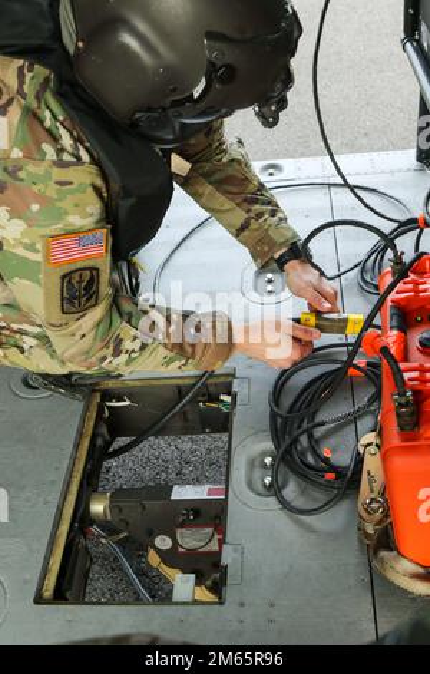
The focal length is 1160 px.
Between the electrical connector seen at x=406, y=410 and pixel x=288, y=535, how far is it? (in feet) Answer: 1.1
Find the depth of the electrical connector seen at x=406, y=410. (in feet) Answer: 5.6
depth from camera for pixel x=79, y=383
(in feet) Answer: 7.1
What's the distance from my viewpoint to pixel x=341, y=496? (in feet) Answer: 6.3
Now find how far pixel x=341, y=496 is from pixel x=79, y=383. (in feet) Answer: 1.8
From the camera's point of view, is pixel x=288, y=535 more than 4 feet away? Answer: Yes
